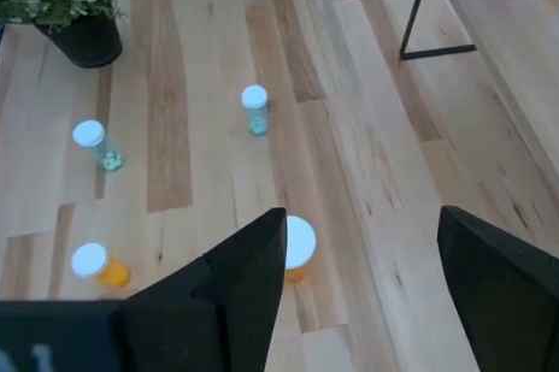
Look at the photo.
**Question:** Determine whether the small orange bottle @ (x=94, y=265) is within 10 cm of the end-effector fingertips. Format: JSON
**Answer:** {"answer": false}

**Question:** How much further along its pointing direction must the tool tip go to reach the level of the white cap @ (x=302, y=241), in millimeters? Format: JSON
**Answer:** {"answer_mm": 186}

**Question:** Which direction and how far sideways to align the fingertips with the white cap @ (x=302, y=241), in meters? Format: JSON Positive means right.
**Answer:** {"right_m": -0.032}

